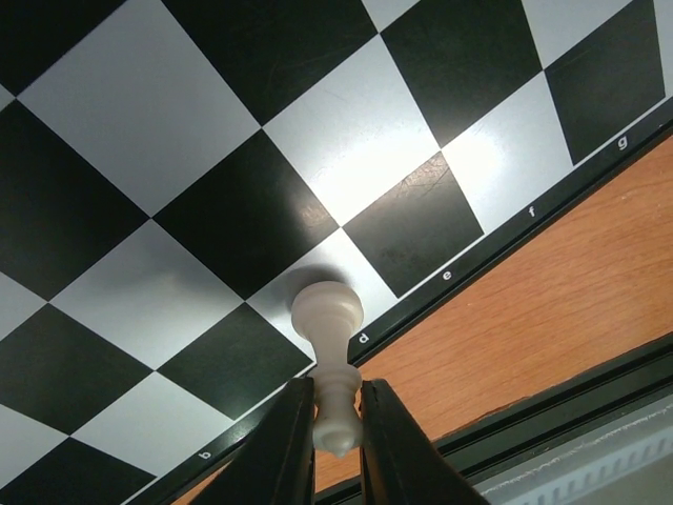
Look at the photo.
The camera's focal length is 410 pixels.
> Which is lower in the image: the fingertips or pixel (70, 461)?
pixel (70, 461)
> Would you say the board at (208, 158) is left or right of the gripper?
left
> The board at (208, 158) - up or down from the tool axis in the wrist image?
up
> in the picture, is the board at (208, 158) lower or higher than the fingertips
higher
